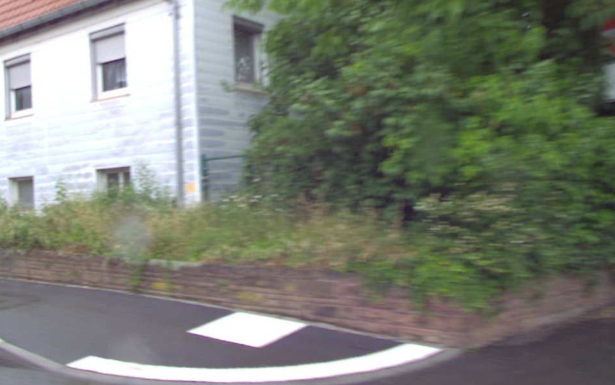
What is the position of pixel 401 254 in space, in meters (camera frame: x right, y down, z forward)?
(0.91, 0.61, 6.73)

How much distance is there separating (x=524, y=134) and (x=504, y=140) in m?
0.25

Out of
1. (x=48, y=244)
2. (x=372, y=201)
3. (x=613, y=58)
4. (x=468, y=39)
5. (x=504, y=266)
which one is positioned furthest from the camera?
(x=48, y=244)

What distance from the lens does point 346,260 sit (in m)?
7.00

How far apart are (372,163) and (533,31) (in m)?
2.12

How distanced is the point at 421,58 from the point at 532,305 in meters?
2.68

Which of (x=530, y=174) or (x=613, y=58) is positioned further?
(x=613, y=58)

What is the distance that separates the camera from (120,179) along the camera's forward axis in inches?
459

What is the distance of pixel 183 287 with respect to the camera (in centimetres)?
789

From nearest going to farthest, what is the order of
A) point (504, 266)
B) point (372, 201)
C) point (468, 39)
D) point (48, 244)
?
point (504, 266) < point (468, 39) < point (372, 201) < point (48, 244)

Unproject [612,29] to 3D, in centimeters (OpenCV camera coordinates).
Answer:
(345, -183, 816)

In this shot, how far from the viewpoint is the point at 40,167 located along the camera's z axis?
1255 centimetres

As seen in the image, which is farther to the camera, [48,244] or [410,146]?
[48,244]

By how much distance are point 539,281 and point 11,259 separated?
772 cm

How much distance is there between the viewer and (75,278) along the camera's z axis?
8.99 meters

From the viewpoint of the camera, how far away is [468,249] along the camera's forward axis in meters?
6.36

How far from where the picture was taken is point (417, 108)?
6.72 m

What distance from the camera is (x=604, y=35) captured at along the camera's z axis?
8.09 metres

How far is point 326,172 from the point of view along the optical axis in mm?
8275

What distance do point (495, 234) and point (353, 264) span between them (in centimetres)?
141

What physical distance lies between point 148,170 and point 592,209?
259 inches

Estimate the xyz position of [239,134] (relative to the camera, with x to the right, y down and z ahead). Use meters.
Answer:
(-1.22, -1.00, 11.37)

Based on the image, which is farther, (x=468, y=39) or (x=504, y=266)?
(x=468, y=39)
